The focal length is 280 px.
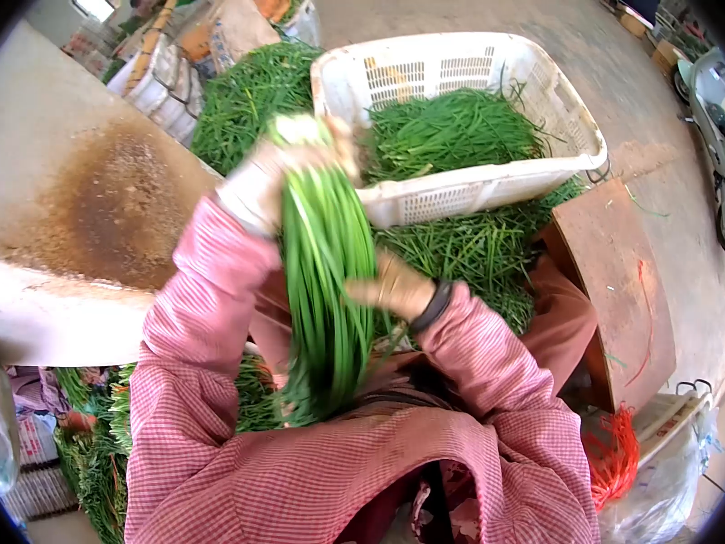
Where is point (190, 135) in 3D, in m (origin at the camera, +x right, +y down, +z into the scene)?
(-0.517, -0.416, 0.647)

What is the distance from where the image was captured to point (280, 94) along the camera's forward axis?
0.618m

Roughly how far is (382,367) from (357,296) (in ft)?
0.696

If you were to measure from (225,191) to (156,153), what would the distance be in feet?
1.262

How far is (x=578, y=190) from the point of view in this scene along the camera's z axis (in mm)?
761

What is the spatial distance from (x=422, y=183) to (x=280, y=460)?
1.529ft

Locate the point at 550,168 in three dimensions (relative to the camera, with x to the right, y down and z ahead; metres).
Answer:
(0.385, -0.213, 0.442)

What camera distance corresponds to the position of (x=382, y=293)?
0.260 meters

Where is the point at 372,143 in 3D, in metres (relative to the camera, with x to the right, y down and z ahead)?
(0.035, -0.443, 0.886)

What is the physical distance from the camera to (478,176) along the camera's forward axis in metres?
0.471

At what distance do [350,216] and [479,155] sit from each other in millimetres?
661

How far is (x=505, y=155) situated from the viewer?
71.2cm

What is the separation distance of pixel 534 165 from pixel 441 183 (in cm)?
20.5

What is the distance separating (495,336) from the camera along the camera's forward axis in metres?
0.280

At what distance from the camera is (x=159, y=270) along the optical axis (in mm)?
325

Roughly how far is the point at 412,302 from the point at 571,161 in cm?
50.1

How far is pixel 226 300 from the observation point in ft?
0.744

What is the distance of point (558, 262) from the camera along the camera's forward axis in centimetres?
58.4
